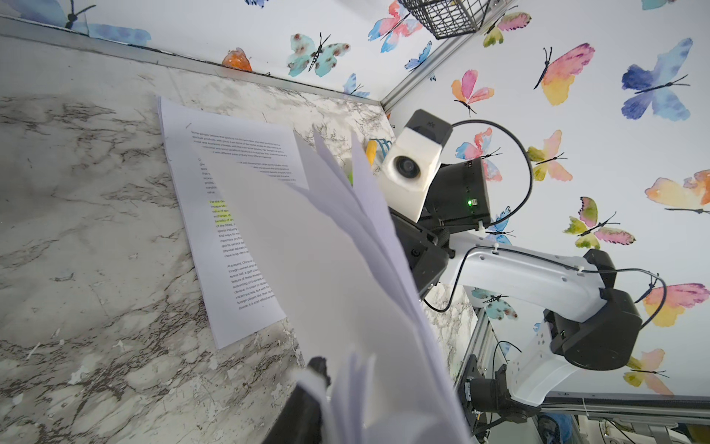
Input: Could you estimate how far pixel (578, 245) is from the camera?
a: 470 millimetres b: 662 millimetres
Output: b
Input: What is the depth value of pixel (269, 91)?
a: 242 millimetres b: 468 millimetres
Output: b
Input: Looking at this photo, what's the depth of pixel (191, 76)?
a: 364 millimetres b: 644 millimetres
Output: a
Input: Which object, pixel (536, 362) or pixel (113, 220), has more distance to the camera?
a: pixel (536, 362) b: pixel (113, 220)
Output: a
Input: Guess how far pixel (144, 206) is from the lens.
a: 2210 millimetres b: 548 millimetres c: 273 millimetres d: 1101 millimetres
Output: c
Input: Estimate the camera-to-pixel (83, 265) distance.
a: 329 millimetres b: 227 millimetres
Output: b
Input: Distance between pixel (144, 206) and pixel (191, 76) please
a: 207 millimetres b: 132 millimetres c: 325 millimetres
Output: a
